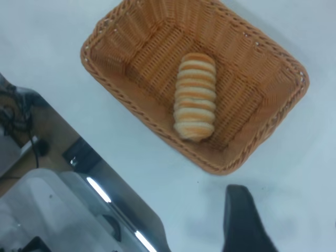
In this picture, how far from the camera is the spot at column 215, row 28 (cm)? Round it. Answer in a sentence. From the lens, the spot at column 215, row 28 is about 49 cm away.
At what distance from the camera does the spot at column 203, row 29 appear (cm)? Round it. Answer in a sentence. The spot at column 203, row 29 lies at roughly 51 cm from the camera.
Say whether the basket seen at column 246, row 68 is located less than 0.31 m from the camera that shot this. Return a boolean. False
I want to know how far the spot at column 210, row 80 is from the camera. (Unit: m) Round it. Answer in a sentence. The camera is separated from the spot at column 210, row 80 by 0.48 m.
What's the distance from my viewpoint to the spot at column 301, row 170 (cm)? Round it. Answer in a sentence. Seen from the camera, the spot at column 301, row 170 lies at a depth of 50 cm.
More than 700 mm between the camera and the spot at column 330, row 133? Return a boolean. False
